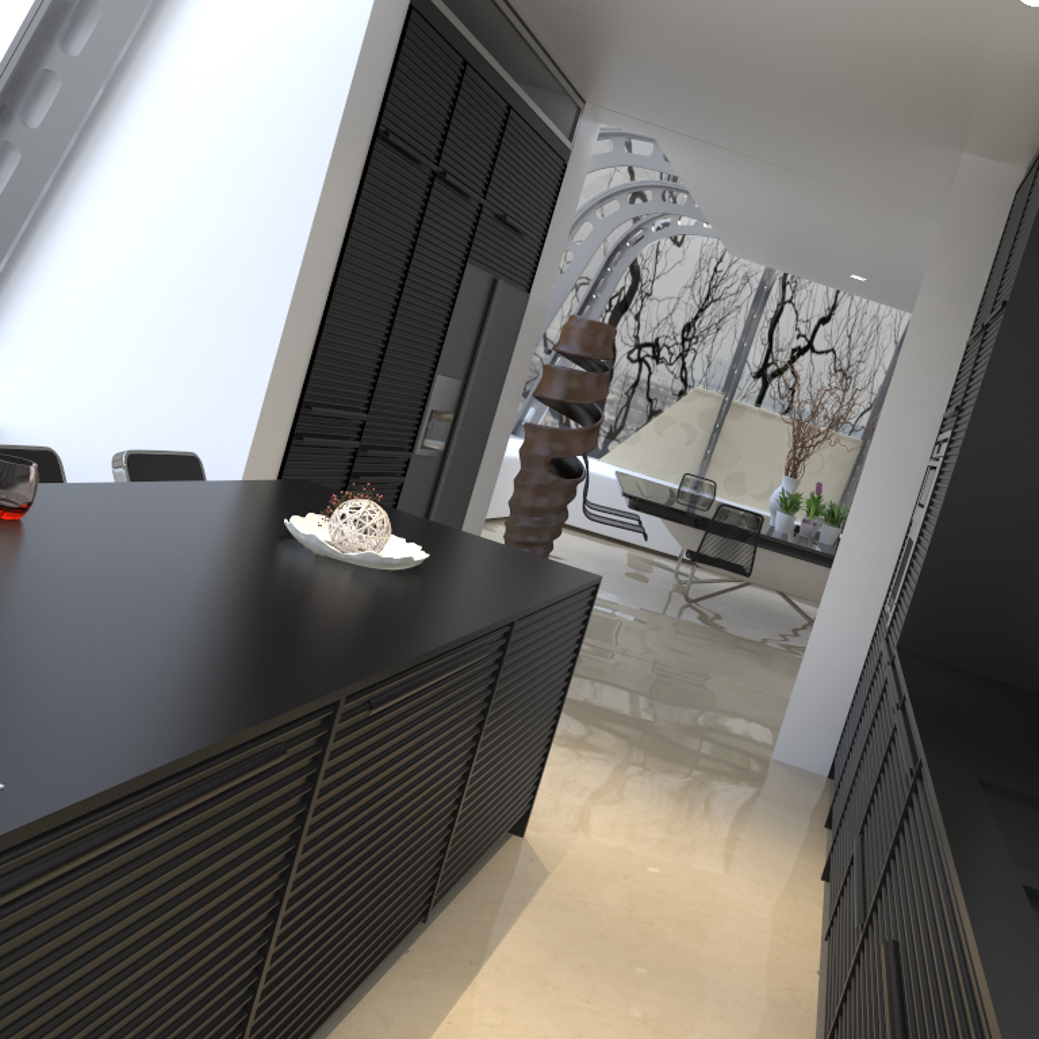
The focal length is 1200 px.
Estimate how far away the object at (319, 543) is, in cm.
283.2
